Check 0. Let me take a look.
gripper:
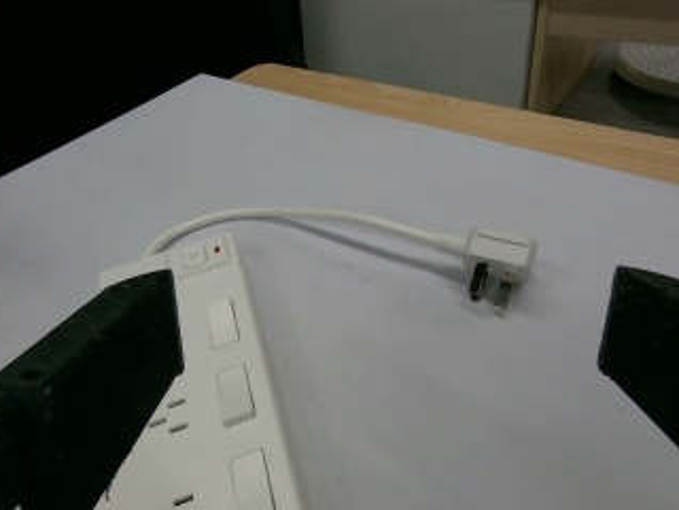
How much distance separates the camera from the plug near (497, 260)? 0.234 metres
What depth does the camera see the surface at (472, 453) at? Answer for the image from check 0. 0.195 metres
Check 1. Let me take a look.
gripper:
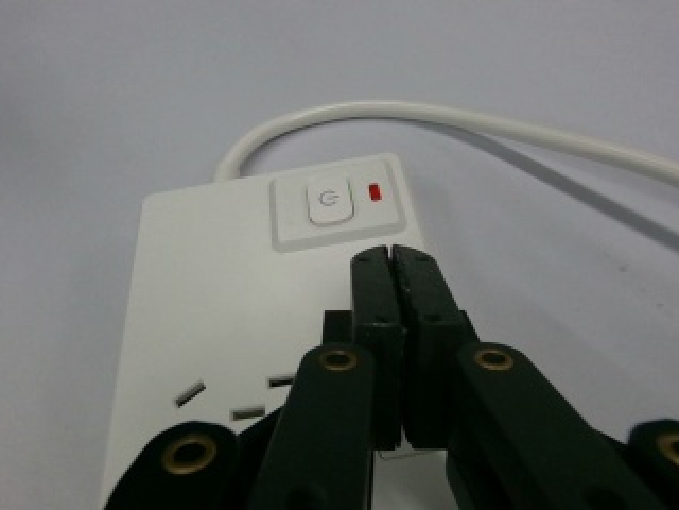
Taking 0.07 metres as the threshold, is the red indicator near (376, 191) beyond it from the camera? Yep
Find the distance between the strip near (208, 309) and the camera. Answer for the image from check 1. 0.124 metres
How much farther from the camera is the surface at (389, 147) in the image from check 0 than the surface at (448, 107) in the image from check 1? 0.206 metres
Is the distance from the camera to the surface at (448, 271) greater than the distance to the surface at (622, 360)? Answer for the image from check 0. Yep
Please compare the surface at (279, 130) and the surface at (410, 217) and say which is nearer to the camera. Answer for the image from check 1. The surface at (410, 217)
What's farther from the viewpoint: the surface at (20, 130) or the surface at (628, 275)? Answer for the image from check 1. The surface at (20, 130)
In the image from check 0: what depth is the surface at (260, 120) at 0.463 metres
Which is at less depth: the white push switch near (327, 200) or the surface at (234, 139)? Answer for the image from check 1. The white push switch near (327, 200)
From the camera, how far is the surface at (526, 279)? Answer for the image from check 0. 0.260 metres
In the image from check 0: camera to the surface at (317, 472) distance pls 0.199 metres
